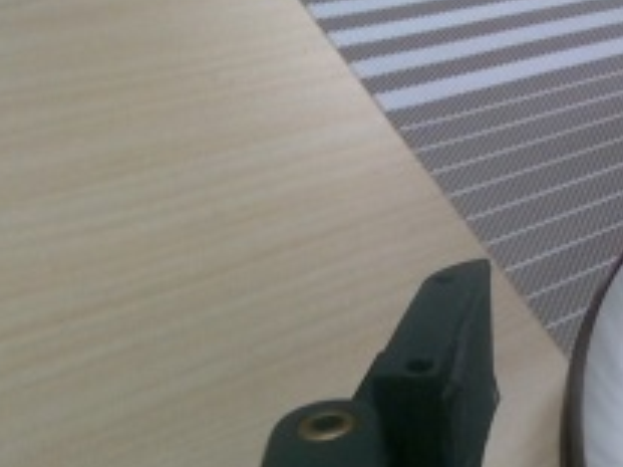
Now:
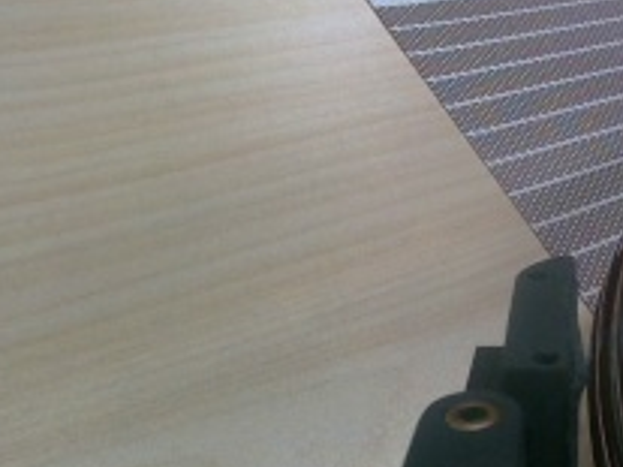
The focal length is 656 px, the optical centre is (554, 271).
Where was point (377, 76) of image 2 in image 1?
[388, 173]
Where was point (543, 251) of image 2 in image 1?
[534, 319]
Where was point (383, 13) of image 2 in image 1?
[392, 115]
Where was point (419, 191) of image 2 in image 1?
[425, 273]
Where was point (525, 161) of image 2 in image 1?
[518, 238]
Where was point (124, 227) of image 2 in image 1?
[182, 324]
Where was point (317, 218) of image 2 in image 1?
[339, 304]
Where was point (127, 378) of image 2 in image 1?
[188, 451]
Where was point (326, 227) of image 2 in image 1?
[346, 311]
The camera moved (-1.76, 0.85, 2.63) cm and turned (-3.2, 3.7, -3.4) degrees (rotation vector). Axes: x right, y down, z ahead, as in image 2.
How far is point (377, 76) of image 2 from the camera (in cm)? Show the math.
In image 1: (388, 173)
Lens distortion: small
With the camera's turn undone = (388, 173) rotated by (3.2, -3.7, 3.4) degrees = (348, 122)
Shift in y = 122 - 76 = 46 px
Pixels from centre = 122 - 271 = -149 px
Depth = (focal length * move down - pixels from centre * move ahead) / shift = (656 * 0.85 - (-149) * 2.63) / 46 = (557.6 - (-391.87)) / 46 = 949.47 / 46 = 20.6 cm
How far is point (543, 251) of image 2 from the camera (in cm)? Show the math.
In image 1: (534, 319)
Lens distortion: small
With the camera's turn undone = (534, 319) rotated by (3.2, -3.7, 3.4) degrees = (490, 280)
Shift in x = 490 - 543 = -53 px
Pixels from centre = 490 - 554 = -64 px
Depth = (focal length * move right - pixels from centre * move ahead) / shift = (656 * (-1.76) - (-64) * 2.63) / (-53) = (-1154.56 - (-168.32)) / (-53) = -986.24 / (-53) = 18.6 cm
